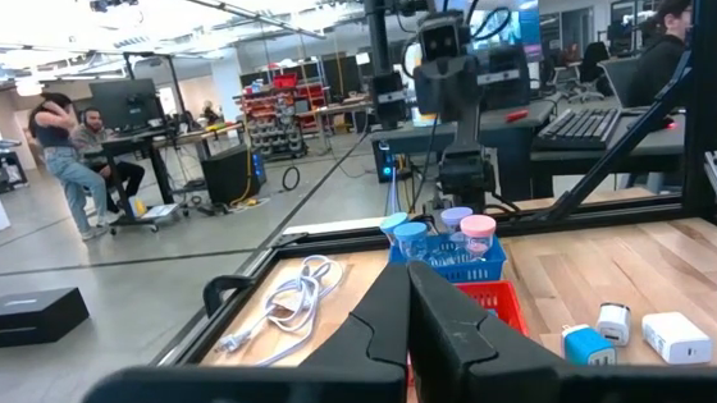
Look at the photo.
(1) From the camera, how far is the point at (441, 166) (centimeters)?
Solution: 69.1 cm
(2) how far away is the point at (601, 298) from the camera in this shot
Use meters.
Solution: 0.487 m
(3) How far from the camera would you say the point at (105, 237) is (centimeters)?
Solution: 409.4 cm
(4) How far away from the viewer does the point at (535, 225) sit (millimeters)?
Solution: 694 mm
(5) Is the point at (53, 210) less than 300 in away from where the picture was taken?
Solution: yes
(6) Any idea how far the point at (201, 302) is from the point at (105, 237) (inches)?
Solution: 89.0 in
